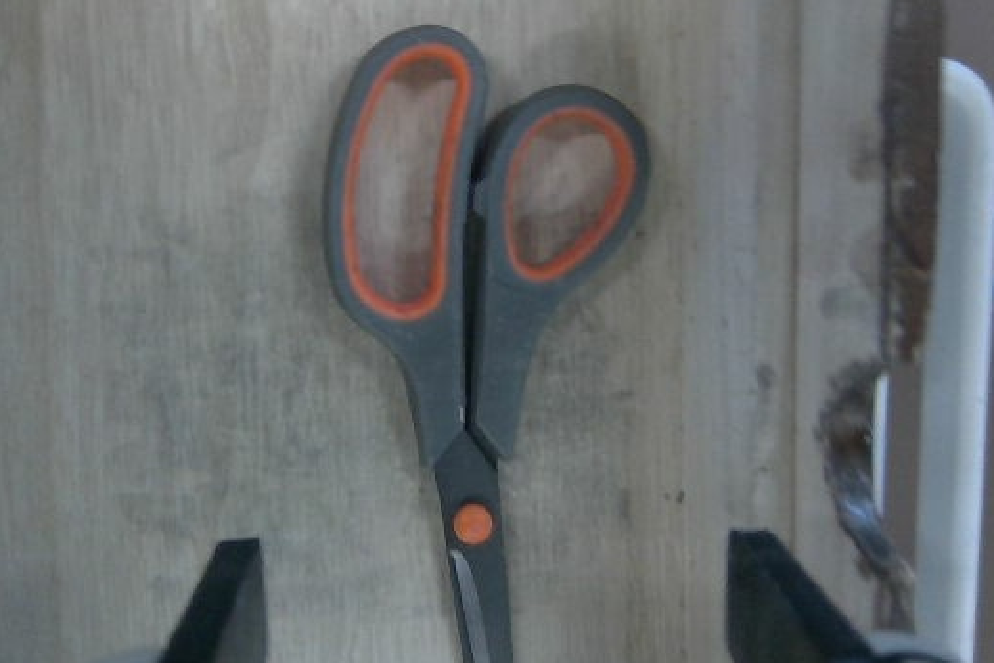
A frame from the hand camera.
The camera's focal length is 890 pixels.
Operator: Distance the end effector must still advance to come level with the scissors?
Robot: 5.6 centimetres
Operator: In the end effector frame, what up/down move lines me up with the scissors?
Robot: 3.1 centimetres up
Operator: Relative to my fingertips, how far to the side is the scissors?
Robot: 0.3 centimetres to the left
